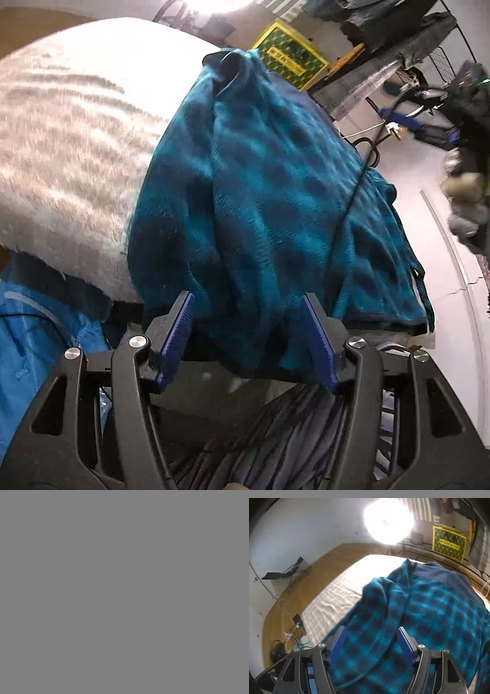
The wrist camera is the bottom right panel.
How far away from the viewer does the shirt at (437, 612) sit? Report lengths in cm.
22.7 cm from the camera.
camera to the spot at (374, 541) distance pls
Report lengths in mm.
Roughly 1574 mm from the viewpoint.
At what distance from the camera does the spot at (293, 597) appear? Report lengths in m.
Depth: 1.168 m.
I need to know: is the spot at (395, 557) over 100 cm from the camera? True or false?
False.
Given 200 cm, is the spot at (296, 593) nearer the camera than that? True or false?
True.
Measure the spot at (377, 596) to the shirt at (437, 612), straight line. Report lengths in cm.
Around 19.9 cm.
